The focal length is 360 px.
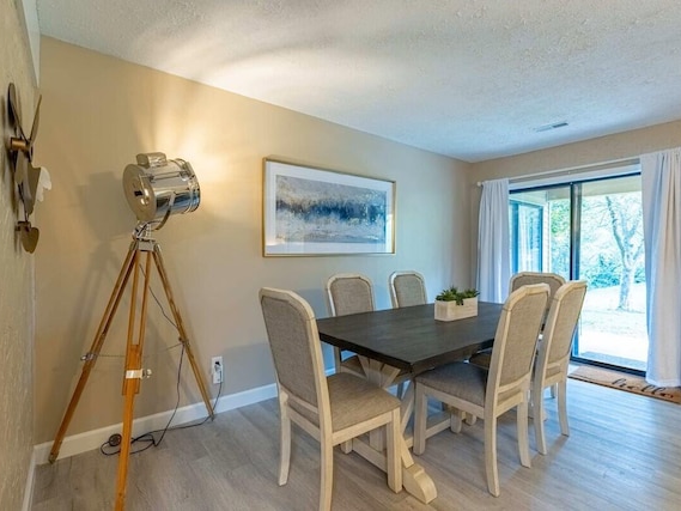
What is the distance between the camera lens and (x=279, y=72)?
2.25 meters

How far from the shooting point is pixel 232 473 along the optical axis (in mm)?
1832

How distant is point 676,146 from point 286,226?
133 inches

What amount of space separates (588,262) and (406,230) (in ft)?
6.25

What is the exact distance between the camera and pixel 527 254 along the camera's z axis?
13.8ft

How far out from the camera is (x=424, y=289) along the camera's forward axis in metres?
3.17

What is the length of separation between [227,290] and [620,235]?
12.3ft

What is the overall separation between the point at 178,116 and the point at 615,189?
3992 mm

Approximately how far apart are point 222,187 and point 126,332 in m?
1.11

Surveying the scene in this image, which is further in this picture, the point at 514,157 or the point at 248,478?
the point at 514,157

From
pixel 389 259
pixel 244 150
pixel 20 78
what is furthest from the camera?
pixel 389 259

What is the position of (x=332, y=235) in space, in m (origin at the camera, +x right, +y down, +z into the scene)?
(-0.08, -0.18, 3.11)

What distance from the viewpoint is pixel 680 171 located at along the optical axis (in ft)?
9.95

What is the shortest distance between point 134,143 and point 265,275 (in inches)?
48.3

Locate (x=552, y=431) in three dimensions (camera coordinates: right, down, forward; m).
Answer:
(1.36, 1.13, 2.33)

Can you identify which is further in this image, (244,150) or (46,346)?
(244,150)

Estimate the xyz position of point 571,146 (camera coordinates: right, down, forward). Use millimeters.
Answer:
(2360, -1117, 3718)

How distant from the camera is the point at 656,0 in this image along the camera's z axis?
163cm

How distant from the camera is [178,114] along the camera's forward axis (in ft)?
7.46

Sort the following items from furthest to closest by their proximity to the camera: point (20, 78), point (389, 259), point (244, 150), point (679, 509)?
point (389, 259), point (244, 150), point (679, 509), point (20, 78)

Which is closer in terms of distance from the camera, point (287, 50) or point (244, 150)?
point (287, 50)

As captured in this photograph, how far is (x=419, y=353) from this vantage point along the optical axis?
156 cm

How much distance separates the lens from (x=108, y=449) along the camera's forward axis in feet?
6.53
